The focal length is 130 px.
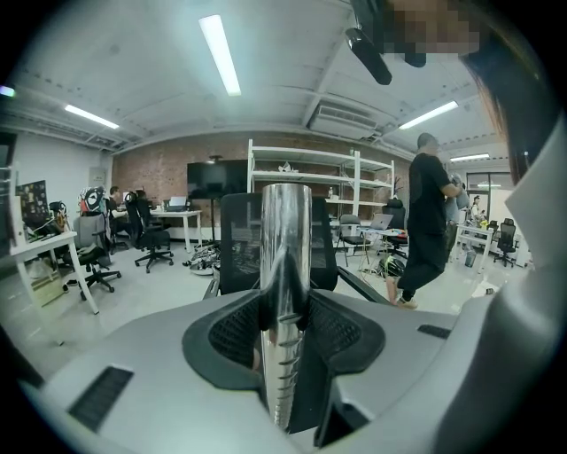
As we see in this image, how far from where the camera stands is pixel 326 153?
236.6 cm

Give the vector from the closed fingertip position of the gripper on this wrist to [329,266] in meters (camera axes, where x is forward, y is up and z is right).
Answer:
(0.457, -0.127, 0.198)

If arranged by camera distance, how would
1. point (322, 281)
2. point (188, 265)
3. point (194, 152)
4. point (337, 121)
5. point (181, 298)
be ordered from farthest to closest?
1. point (194, 152)
2. point (337, 121)
3. point (188, 265)
4. point (181, 298)
5. point (322, 281)

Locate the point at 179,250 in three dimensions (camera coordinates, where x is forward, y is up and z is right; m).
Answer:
(2.471, -0.532, -2.226)

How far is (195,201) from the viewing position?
2.887 metres

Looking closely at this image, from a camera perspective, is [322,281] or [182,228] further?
[182,228]

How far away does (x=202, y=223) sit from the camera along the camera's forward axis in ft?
9.776

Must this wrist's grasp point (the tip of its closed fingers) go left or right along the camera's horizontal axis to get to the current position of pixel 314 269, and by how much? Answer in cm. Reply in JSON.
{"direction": "right", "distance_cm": 13.3}

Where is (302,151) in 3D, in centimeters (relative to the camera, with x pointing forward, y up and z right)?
(233.0, 140.7, 37.4)

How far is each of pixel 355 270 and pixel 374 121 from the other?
10.262 feet

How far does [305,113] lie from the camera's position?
2.514 metres

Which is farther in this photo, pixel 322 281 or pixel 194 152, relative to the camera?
pixel 194 152

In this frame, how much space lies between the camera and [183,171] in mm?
2776

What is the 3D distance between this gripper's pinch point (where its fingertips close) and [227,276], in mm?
435

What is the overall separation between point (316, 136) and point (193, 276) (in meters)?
3.886

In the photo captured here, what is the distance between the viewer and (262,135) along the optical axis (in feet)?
9.413

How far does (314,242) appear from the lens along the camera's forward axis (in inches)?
23.22

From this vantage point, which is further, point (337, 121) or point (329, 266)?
point (337, 121)

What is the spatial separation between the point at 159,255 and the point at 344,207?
13.124 feet

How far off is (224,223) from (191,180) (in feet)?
8.921

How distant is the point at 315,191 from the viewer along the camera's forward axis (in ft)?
10.262

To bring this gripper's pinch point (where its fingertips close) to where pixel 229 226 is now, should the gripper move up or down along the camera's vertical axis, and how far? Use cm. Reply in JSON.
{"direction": "up", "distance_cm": 5.1}

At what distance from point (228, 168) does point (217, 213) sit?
1.046 m

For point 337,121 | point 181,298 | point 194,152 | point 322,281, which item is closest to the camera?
point 322,281

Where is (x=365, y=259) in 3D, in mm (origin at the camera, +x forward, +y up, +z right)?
(2282, -636, 1569)

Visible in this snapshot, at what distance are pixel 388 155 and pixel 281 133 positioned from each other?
127.98 inches

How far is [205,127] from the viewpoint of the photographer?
8.633 feet
